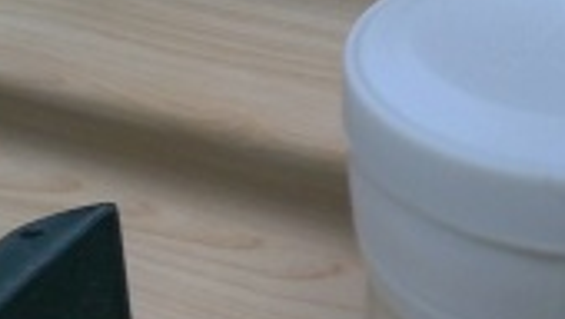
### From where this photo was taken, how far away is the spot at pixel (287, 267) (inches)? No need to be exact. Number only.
11

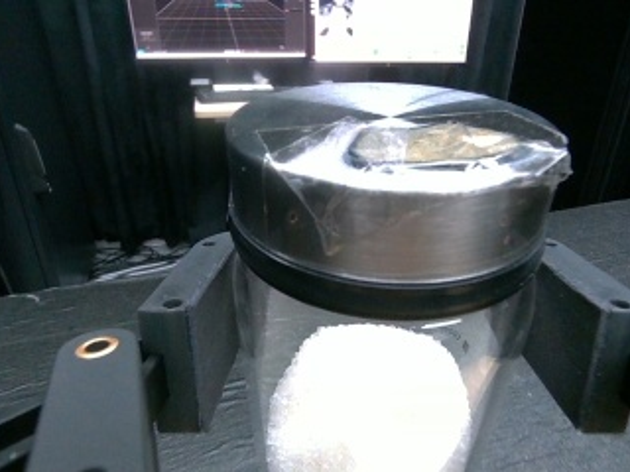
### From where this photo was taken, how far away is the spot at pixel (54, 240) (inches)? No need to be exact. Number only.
62

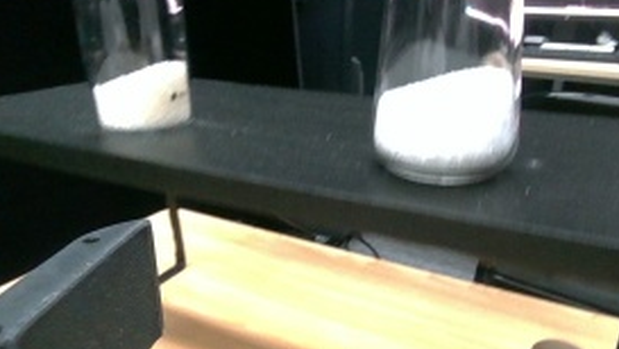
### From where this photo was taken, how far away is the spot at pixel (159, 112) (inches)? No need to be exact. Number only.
11

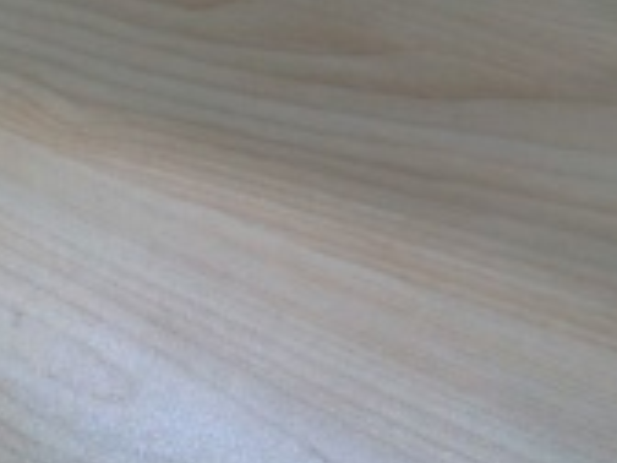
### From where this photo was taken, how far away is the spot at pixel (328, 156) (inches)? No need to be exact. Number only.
9

